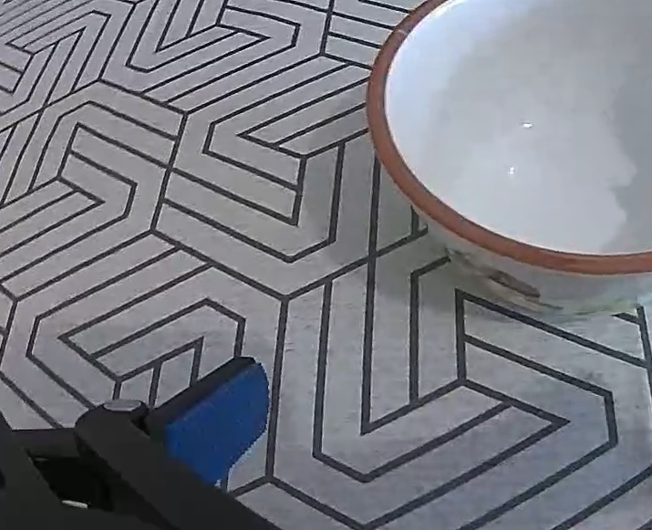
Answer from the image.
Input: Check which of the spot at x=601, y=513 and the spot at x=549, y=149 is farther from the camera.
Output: spot at x=549, y=149
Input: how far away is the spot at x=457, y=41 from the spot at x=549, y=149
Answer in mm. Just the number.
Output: 47
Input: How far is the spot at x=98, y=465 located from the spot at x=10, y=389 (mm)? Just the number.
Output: 163
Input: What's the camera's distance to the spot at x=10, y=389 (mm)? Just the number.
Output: 226
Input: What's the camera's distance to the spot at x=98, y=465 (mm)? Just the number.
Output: 88
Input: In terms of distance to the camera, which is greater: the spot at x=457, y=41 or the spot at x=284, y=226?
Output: spot at x=284, y=226
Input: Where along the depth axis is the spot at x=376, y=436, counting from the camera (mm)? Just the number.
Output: 191
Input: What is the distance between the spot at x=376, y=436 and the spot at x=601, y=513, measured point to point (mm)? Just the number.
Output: 66
